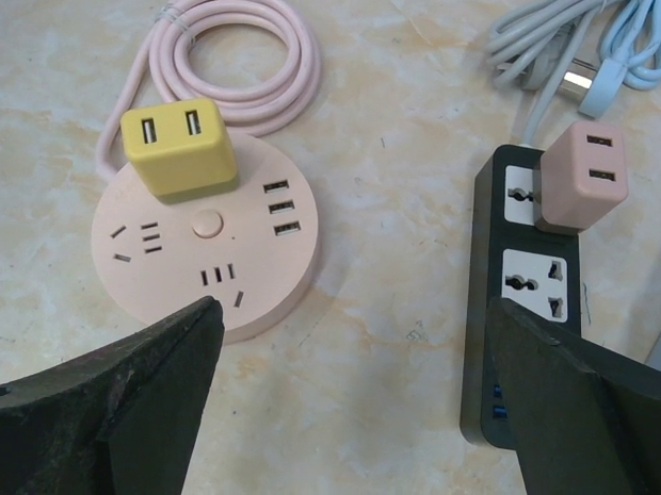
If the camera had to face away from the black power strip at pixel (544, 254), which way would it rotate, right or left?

left

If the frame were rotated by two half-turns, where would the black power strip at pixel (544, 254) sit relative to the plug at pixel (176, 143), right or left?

right

